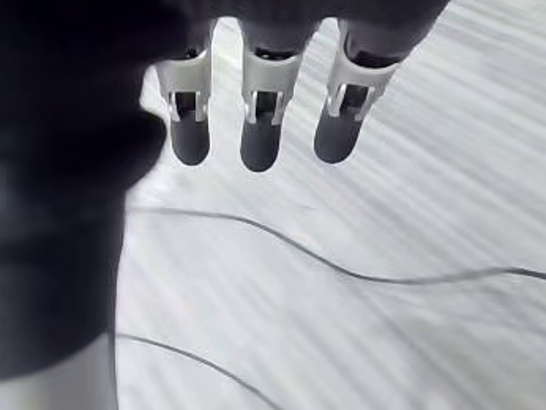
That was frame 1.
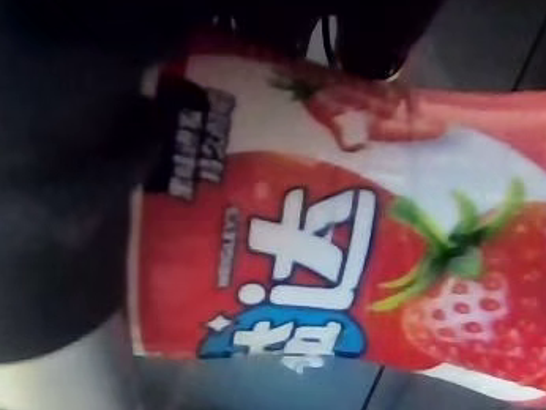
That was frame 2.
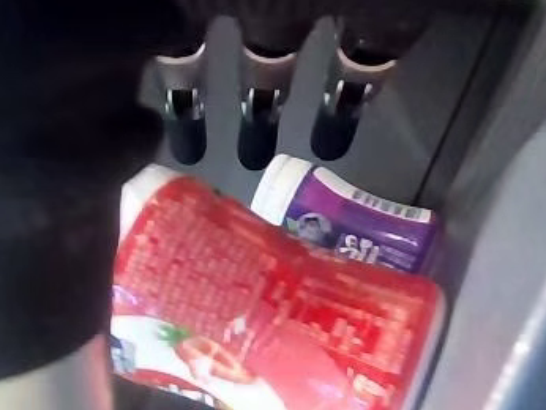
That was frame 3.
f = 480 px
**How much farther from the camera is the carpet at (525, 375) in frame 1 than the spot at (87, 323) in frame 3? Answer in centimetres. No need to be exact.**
47

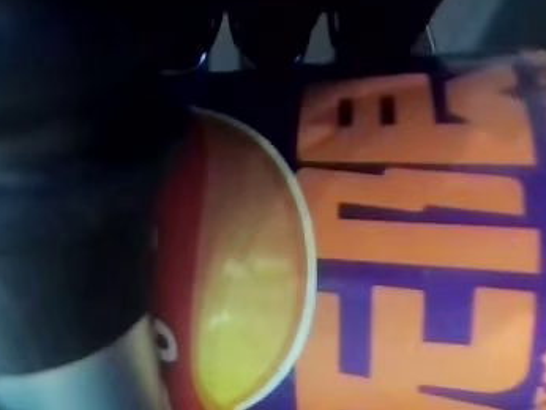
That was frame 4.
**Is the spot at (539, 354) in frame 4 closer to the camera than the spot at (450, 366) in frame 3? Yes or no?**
yes

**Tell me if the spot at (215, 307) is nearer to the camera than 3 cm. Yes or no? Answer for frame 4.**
no

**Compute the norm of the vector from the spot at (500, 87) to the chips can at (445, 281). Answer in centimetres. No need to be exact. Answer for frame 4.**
3

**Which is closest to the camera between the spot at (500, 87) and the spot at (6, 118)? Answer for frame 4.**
spot at (6, 118)

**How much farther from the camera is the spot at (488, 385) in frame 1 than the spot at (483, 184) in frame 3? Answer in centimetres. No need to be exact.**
38

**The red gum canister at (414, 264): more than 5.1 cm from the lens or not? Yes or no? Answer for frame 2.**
yes

